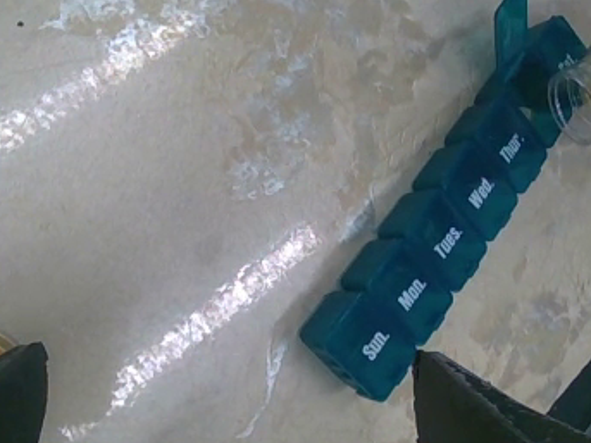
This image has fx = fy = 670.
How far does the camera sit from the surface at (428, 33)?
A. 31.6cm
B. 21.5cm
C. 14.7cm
A. 31.6cm
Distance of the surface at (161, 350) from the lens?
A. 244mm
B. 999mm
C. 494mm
A. 244mm
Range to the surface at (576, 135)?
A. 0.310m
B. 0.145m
A. 0.310m
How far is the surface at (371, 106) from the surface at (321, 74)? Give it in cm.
2.7cm
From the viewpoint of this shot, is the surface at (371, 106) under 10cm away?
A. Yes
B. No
B. No
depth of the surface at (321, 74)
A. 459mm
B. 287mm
B. 287mm
